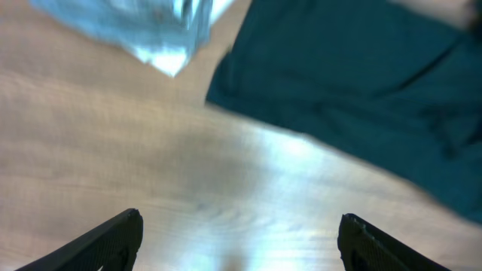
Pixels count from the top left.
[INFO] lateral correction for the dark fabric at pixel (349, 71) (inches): right: 7.4
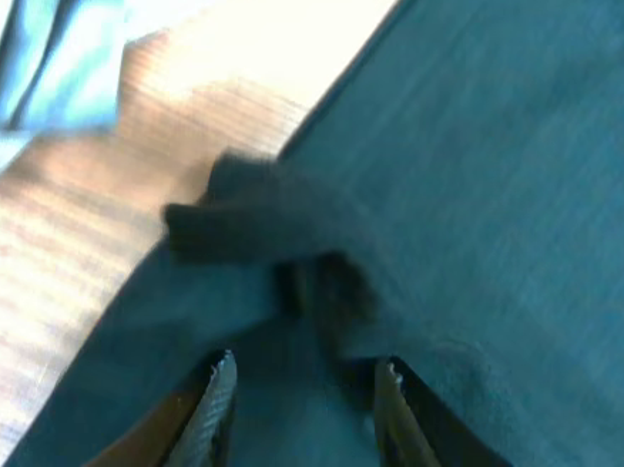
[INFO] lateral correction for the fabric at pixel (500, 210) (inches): right: 2.5
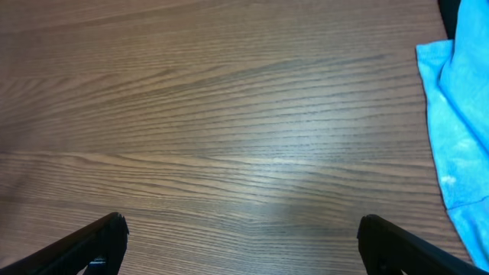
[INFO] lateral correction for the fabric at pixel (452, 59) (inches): right: 8.3
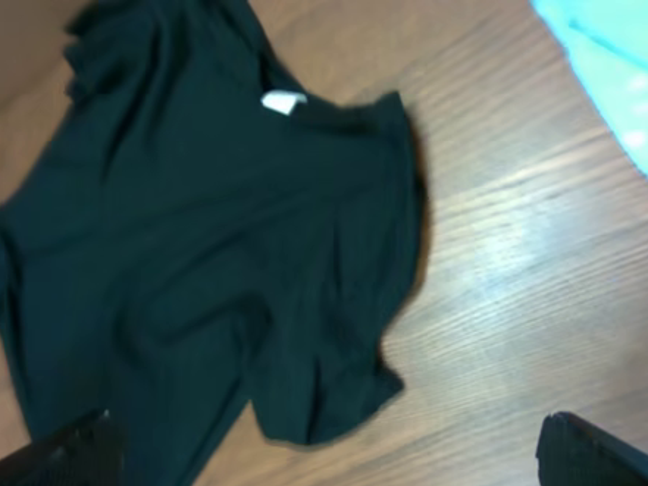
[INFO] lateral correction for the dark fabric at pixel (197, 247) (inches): left: 5.3
